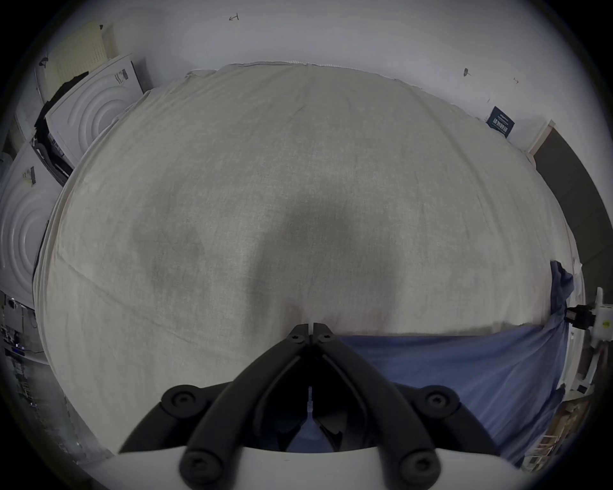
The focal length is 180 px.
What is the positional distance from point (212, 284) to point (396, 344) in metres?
0.14

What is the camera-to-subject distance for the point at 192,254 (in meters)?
0.13

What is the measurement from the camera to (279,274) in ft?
0.41

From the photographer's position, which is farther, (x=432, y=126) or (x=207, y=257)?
(x=432, y=126)

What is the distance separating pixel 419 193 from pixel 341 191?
84 millimetres

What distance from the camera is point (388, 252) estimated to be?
13.1 centimetres

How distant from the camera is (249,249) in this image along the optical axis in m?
0.13

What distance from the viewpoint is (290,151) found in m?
0.17

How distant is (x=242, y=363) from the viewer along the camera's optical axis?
99mm

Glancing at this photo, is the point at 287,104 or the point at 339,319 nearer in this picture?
the point at 339,319

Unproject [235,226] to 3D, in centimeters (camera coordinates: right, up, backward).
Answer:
(-5.6, 1.5, -13.7)

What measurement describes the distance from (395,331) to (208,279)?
139 millimetres

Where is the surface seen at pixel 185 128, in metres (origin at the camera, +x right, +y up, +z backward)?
(-0.191, 0.186, -0.206)

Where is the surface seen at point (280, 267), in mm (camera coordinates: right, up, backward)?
(-19, -15, -125)

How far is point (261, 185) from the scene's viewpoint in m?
0.15

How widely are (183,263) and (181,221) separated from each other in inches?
1.62

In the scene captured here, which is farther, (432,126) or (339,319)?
(432,126)

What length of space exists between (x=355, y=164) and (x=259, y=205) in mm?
104

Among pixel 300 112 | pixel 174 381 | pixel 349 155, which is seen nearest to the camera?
pixel 174 381

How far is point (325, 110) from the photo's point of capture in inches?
8.63

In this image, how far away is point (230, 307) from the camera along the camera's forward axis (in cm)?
11.3

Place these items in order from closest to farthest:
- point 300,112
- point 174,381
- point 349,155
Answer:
point 174,381, point 349,155, point 300,112

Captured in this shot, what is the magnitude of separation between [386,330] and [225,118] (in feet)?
1.06
